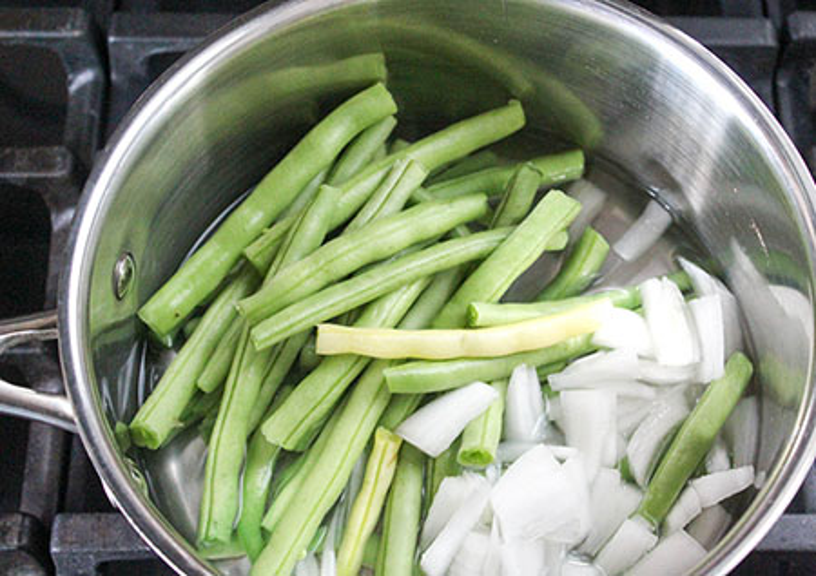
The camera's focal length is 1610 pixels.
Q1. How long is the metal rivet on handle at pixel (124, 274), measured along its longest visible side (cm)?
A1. 1.2

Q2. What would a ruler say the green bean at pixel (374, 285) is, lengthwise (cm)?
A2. 6.9

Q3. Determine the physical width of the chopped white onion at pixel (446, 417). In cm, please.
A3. 1.0

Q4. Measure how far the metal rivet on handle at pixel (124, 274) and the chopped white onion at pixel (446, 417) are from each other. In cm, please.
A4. 8.9

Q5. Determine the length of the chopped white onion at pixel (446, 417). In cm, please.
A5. 2.5

